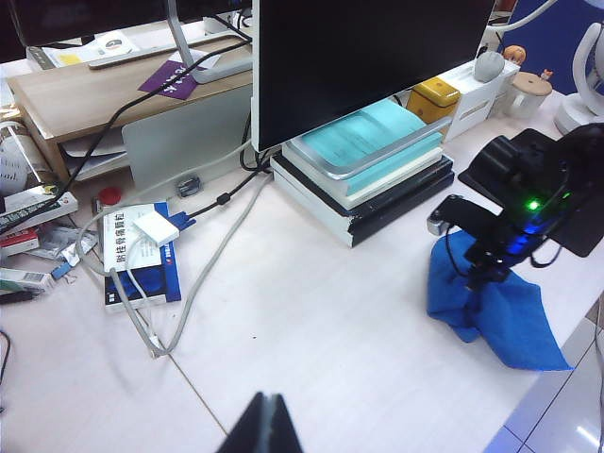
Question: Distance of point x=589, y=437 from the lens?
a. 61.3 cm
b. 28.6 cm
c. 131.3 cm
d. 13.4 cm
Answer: c

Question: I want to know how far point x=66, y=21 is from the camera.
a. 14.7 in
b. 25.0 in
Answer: b

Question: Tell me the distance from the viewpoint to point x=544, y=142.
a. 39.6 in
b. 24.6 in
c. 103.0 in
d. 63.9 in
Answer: a

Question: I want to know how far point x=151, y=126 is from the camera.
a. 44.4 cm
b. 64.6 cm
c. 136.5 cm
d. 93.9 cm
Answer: b

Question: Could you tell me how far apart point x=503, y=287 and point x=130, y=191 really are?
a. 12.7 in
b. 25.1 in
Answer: b

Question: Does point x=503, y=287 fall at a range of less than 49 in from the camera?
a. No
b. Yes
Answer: b

